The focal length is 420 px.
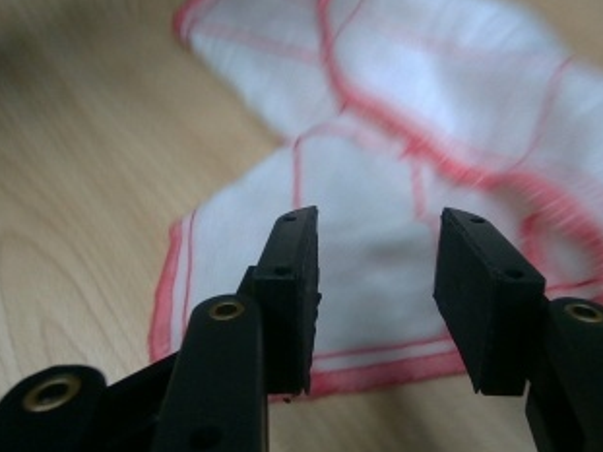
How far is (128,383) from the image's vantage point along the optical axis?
6.5 cm

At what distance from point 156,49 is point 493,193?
0.16m

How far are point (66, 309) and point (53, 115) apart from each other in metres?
0.08

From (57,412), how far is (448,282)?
7.3cm

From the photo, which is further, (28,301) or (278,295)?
(28,301)

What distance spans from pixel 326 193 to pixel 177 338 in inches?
2.79

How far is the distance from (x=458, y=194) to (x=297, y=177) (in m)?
0.06

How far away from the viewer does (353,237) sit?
14.8 cm

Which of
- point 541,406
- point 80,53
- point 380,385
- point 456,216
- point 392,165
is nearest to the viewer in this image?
point 541,406

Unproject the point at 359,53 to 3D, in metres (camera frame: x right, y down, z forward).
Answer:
(0.027, -0.079, 0.189)

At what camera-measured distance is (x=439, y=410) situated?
121mm

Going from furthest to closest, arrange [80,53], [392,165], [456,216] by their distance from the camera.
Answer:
[80,53], [392,165], [456,216]

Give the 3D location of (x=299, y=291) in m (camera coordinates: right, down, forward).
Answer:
(0.000, 0.012, 0.075)

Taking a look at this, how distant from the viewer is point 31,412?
2.17 inches

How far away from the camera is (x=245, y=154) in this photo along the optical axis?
0.544ft

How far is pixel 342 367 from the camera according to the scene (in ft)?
0.42

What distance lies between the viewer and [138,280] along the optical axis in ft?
0.47

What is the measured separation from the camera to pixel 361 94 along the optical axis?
17.8 centimetres

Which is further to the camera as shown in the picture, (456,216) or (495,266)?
(456,216)

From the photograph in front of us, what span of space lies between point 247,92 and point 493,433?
0.15 m

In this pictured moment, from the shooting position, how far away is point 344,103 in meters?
0.18

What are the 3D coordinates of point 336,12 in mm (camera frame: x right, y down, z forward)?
(17, -104, 204)
